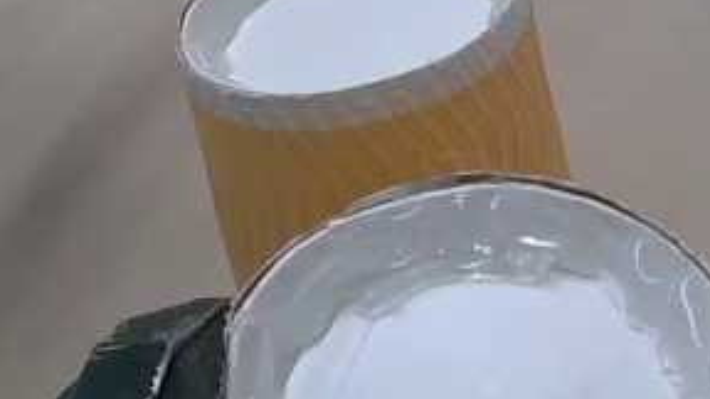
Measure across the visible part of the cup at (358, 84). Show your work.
Physical size: about 4.9 cm
Edges: (198, 125), (537, 40)
Apparent size = sqrt((537 - 198)^2 + (125 - 40)^2) = 349 px
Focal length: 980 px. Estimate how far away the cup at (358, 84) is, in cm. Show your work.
Depth = focal length * physical size / apparent size = 980 * 4.9 / 349 = 13.8 cm
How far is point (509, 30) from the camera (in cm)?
13.2
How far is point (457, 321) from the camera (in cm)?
9.2
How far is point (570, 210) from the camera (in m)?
0.097
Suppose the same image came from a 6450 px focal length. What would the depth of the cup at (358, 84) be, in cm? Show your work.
Depth = focal length * physical size / apparent size = 6450 * 4.9 / 349 = 90.6 cm
